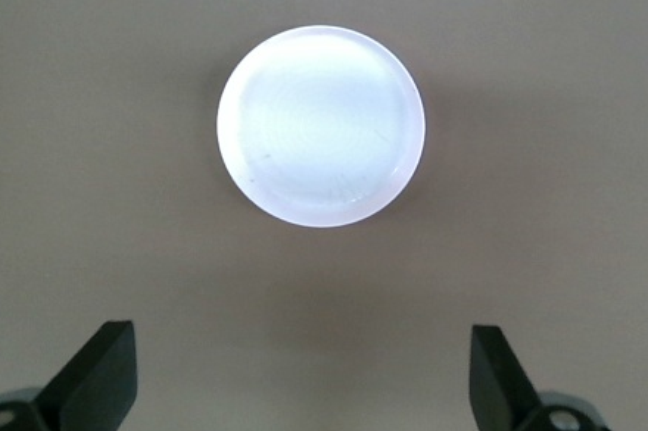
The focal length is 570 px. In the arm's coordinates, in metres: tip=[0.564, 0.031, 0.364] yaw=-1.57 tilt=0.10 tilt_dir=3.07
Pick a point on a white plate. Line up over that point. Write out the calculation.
White plate: at (321, 115)
Spot straight below the gripper: (333, 113)
Error right in the image: about -0.010 m
Error up in the image: about -0.003 m
Image right, in the arm's axes = (cos(yaw), sin(yaw)) = (cos(-1.57), sin(-1.57)) = (0.001, -1.000)
Image up, in the arm's axes = (-sin(yaw), cos(yaw)) = (1.000, 0.001)
Move = error right * image right + error up * image up = -0.010 * (0.001, -1.000) + (-0.003) * (1.000, 0.001) = (-0.003, 0.010) m
Goal = tip + move = (0.564, 0.031) + (-0.003, 0.010) = (0.561, 0.041) m
Distance to move = sqrt((-0.003)^2 + 0.010^2) = 0.010 m
Lined up before the move (within 0.02 m)? 0.010 < 0.02, so yes
